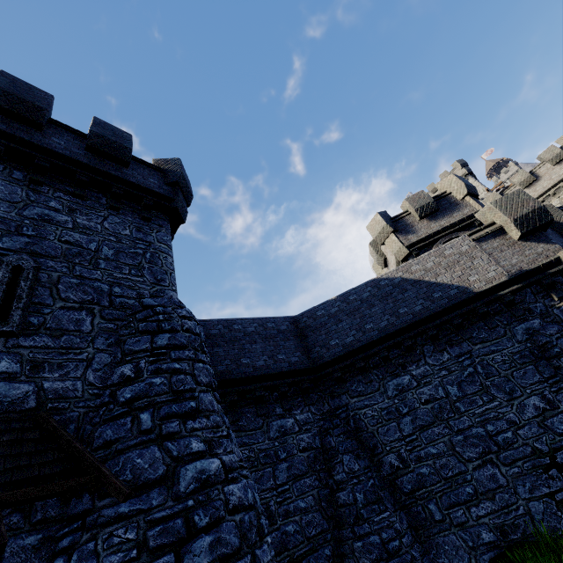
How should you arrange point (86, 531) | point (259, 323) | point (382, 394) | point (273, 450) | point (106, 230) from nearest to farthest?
point (86, 531) < point (106, 230) < point (273, 450) < point (382, 394) < point (259, 323)

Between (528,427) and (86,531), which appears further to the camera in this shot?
(528,427)

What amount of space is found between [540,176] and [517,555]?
35405 mm

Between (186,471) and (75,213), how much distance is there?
7.66m

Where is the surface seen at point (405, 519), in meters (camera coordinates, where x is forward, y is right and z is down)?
(8.33, 3.66, 7.04)

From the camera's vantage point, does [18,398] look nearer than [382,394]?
Yes

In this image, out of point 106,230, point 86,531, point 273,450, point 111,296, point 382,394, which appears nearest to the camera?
point 86,531

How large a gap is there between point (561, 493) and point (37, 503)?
1239 centimetres

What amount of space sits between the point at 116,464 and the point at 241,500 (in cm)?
232

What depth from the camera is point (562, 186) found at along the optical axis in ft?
91.2

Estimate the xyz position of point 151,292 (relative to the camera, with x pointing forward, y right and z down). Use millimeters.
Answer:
(8133, -3749, 318)

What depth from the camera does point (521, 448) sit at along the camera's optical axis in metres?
8.62

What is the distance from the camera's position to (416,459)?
9336mm

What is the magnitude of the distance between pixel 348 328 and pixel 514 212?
803cm

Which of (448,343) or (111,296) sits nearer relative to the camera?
(111,296)

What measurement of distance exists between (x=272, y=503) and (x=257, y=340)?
5167 millimetres

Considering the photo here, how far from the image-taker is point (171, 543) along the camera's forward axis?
4.18 metres

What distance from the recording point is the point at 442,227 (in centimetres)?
1725

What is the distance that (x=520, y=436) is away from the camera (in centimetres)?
876

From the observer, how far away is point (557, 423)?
8.62 m

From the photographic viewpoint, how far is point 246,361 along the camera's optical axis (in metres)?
10.5

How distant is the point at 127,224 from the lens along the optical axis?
929 cm

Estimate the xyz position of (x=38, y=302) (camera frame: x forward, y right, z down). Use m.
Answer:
(6.11, -5.28, 0.45)
